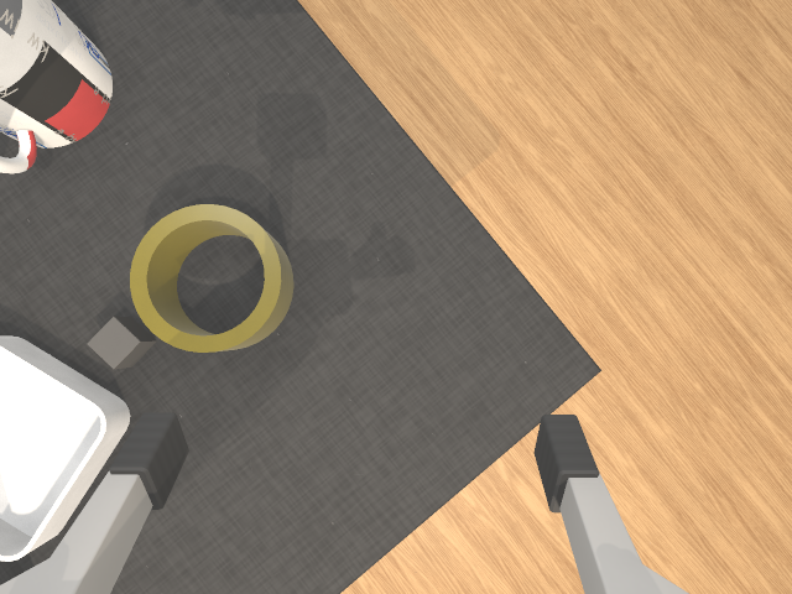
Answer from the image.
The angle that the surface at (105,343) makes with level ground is 0 degrees.
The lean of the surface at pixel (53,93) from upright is 1 degree.
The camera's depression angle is 85 degrees.
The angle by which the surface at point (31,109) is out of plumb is 0 degrees.
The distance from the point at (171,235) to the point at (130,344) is 0.08 metres.
